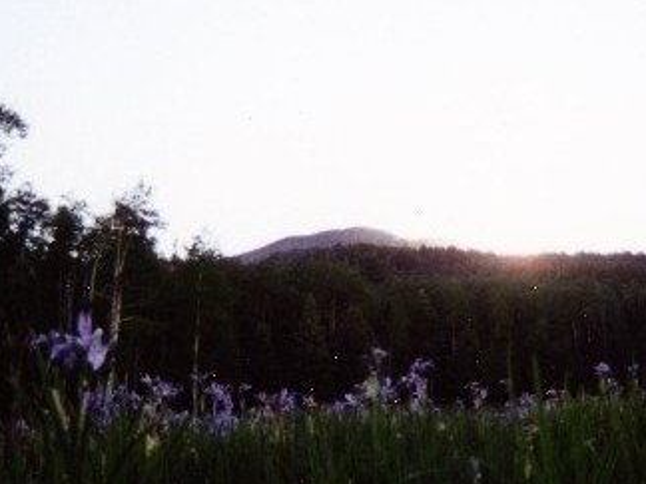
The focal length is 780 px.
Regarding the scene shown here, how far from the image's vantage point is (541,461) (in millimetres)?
2422

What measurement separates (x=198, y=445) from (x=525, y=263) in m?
6.17

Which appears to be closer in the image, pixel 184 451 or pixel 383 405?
pixel 184 451

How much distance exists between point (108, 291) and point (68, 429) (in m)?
2.12

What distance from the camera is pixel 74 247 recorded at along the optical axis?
391 cm

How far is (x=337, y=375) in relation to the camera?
6.08 m

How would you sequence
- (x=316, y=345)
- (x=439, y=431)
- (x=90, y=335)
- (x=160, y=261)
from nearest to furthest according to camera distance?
(x=90, y=335), (x=439, y=431), (x=160, y=261), (x=316, y=345)

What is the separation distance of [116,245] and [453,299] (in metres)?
3.54

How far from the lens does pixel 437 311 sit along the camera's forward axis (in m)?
6.55

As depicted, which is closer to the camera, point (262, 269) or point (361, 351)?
point (361, 351)

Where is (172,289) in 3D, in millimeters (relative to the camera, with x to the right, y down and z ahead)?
(-897, 284, 4524)

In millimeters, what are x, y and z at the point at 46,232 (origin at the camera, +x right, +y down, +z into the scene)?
(-1487, -53, 4047)

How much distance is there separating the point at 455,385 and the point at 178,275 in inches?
94.1

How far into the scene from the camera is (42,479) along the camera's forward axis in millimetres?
2017

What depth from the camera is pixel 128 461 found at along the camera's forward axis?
2.04 m

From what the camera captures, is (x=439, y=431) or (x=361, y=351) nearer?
(x=439, y=431)

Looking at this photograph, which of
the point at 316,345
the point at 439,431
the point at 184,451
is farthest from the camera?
the point at 316,345

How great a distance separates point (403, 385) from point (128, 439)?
11.0 feet

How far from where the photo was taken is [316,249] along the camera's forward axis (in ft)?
24.8

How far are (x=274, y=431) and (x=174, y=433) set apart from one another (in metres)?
0.99

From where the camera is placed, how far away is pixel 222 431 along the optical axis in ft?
12.3

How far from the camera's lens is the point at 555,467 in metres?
2.35

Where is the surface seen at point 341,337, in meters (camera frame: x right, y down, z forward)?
(0.13, 0.75, 6.15)
